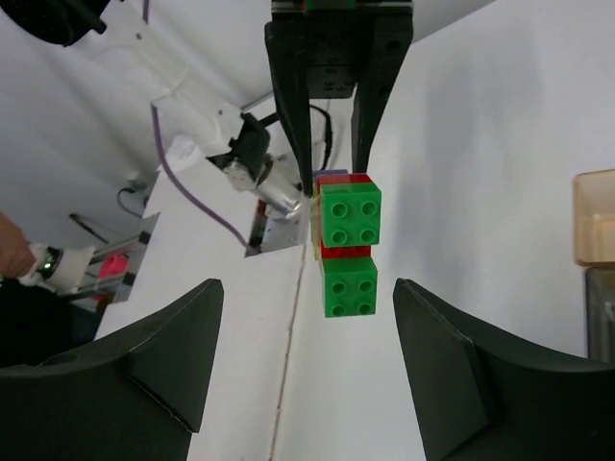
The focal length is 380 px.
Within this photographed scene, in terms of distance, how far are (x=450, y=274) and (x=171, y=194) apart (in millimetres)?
777

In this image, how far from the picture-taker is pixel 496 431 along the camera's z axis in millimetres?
70

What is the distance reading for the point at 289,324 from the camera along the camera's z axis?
1.672 ft

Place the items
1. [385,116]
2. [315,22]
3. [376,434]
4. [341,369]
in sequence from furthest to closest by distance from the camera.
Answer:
[385,116] > [341,369] > [376,434] > [315,22]

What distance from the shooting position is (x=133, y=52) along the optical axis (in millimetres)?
390

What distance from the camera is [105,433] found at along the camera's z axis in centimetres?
6.6

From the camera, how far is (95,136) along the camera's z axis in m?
1.20

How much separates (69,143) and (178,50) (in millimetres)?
660

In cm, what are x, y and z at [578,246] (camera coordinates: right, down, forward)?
(20.1, 0.8, 28.5)

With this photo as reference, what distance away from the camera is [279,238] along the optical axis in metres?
0.60

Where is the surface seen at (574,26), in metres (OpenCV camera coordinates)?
(0.306, -0.247, 0.441)

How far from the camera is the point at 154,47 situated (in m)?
0.41

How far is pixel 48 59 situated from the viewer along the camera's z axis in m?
0.94

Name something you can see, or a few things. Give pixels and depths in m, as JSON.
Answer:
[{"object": "tan bin", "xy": [595, 216], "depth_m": 0.339}]

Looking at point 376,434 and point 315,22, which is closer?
point 315,22

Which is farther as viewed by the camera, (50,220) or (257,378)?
(50,220)

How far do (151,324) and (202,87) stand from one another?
424 mm

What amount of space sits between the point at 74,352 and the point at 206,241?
685mm
